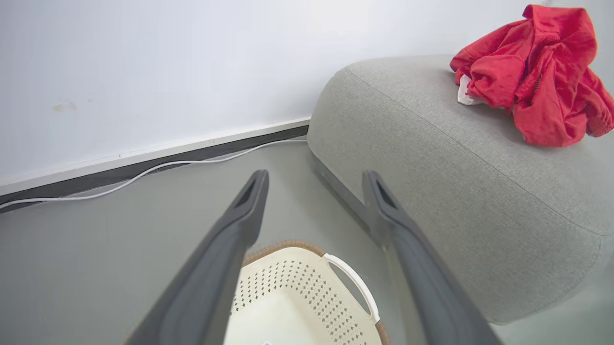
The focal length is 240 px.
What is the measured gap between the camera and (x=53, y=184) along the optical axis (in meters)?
0.406

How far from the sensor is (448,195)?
12.99 inches

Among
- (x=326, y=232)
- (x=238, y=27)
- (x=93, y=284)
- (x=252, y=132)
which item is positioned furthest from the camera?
(x=252, y=132)

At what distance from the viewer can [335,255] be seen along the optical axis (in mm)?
475

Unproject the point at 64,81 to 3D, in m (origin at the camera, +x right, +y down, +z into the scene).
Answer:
(-0.362, -0.127, 0.332)

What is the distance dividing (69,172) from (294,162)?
0.463 metres

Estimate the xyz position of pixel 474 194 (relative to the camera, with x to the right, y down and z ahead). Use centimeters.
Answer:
(22.3, 3.9, 30.7)

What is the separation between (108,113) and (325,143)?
40.2 cm

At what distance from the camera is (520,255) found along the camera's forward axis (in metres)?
0.280

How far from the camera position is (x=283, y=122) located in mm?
669

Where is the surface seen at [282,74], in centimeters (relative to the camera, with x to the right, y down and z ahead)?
(-5.7, -21.7, 56.4)

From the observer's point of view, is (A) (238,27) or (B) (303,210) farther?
(B) (303,210)

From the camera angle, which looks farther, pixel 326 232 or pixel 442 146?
pixel 326 232

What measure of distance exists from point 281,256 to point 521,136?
0.384 meters

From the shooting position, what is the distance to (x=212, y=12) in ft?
1.278

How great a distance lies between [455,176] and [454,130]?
67mm

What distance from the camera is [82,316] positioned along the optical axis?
1.015 feet

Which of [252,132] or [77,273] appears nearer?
[77,273]

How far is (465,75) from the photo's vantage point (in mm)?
396

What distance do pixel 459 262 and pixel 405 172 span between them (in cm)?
15.2

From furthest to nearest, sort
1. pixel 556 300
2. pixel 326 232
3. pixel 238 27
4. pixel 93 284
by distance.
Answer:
pixel 326 232, pixel 238 27, pixel 93 284, pixel 556 300

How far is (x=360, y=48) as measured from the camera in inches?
25.52

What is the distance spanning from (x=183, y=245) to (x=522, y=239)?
508mm
